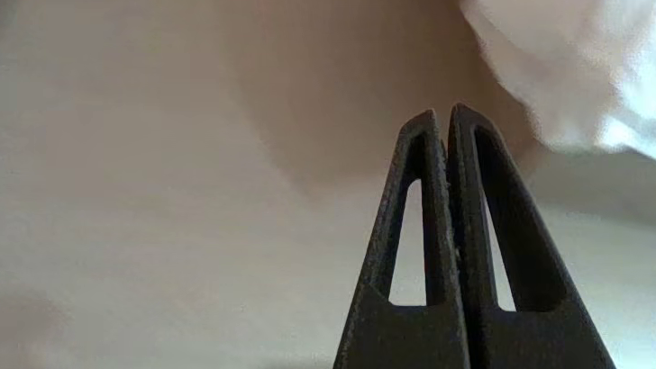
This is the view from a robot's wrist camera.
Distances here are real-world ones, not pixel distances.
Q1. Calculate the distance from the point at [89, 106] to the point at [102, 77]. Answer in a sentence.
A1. They're about 5.6 centimeters apart.

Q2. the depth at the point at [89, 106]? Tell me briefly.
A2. About 92.4 centimeters.

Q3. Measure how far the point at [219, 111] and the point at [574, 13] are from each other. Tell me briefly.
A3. About 61.3 centimeters.

